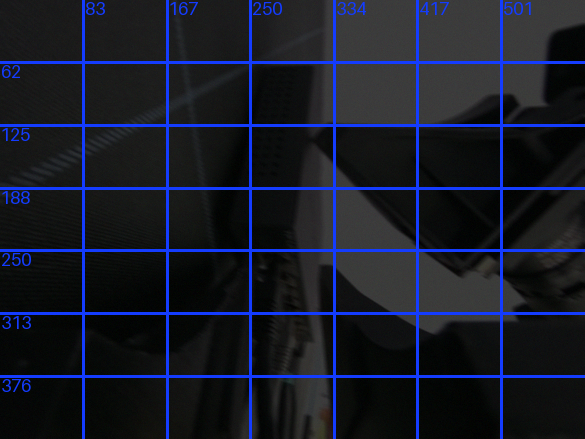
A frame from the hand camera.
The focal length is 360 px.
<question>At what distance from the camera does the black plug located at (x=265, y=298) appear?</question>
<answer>0.139 metres.</answer>
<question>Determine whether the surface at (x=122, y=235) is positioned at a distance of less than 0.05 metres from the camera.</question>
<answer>No.</answer>
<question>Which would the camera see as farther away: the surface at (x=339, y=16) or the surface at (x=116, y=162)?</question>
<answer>The surface at (x=339, y=16).</answer>
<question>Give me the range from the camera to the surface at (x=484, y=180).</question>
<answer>0.164 metres.</answer>
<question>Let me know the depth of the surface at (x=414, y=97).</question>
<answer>0.483 metres.</answer>
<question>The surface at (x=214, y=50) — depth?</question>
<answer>0.120 metres.</answer>
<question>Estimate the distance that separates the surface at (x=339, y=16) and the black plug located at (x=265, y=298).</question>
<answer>0.419 metres.</answer>
